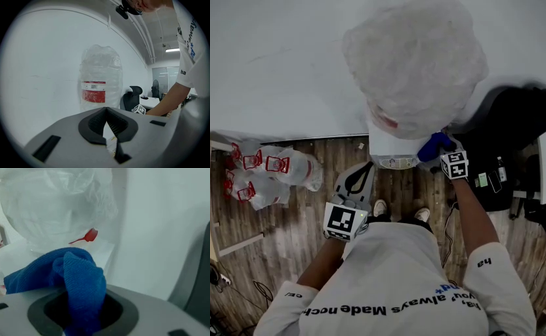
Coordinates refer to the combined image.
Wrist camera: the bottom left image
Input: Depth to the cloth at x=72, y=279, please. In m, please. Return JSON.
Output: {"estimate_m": 0.069}
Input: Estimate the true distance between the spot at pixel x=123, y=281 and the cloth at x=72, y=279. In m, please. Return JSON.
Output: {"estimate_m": 0.299}
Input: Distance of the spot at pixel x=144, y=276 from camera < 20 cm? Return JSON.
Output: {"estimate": false}
